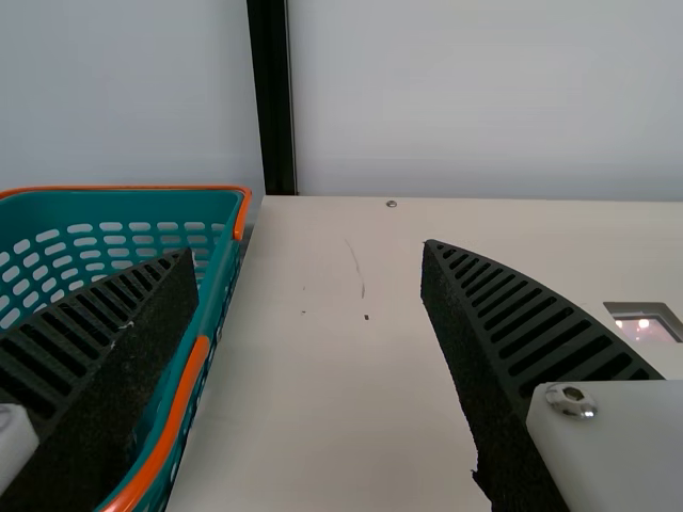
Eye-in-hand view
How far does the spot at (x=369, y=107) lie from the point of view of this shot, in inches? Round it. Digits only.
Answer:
21
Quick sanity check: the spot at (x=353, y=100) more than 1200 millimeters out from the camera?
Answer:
No.
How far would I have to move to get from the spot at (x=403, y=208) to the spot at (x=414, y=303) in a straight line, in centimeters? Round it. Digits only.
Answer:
17
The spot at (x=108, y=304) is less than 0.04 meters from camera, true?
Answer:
No.
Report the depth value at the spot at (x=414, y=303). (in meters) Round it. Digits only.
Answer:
0.42
